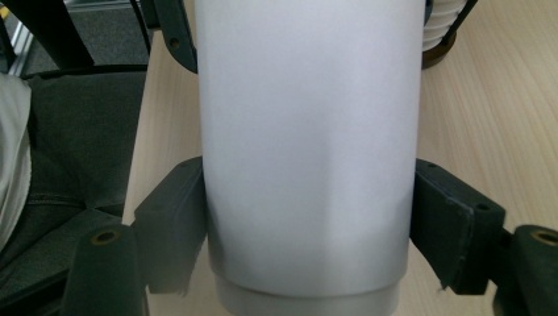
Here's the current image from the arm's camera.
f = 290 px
1. Of point (437, 291) and point (323, 204), which one is farther from the camera? Reply in plain English.
Point (437, 291) is further away.
2. Of point (352, 213) and point (123, 53), which one is farther from the camera? Reply in plain English.
Point (123, 53) is further away.
3. Of point (219, 211) and point (25, 41), which one is farther from the camera? Reply in plain English.
Point (25, 41) is further away.
4. camera to point (479, 174) distance pls
Reply in plain English.
It's roughly 9.2 inches from the lens.
5. How much distance lies between point (437, 291) and point (479, 174), point to point? Reply in plain English.
Straight line: 4.0 inches.
